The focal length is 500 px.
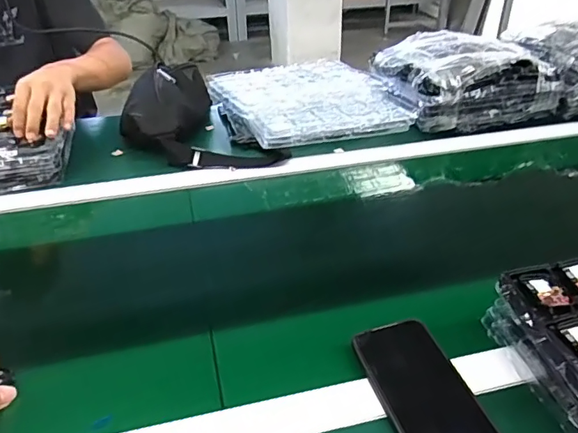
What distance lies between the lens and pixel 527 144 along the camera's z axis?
0.990m

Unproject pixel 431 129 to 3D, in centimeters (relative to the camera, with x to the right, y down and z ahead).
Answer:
(26.0, -15.9, 90.5)

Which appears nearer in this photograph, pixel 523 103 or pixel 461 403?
pixel 461 403

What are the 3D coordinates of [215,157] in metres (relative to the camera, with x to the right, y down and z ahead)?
(-0.124, -0.099, 0.834)

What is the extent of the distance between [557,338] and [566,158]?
745 millimetres

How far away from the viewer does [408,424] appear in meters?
0.417

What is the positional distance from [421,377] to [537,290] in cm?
13.5

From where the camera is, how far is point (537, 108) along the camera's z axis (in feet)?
3.099

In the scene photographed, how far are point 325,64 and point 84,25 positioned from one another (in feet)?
1.804

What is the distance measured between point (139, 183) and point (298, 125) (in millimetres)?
274

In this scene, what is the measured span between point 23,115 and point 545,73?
2.948 feet

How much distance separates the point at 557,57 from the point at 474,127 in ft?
0.783

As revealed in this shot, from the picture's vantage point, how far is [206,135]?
96.0 cm

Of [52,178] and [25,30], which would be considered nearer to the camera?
[52,178]

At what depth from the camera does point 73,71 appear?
0.861m

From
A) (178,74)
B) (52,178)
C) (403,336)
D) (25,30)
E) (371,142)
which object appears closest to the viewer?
(403,336)

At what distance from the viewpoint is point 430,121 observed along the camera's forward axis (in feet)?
2.918

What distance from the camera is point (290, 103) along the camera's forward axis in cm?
89.8

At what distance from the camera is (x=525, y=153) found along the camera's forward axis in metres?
1.003

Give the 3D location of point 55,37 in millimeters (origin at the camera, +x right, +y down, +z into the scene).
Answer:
(-522, -402, 1117)

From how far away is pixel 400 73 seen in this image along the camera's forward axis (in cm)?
96.9

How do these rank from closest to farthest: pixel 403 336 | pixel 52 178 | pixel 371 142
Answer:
1. pixel 403 336
2. pixel 52 178
3. pixel 371 142

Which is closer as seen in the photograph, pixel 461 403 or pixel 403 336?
pixel 461 403
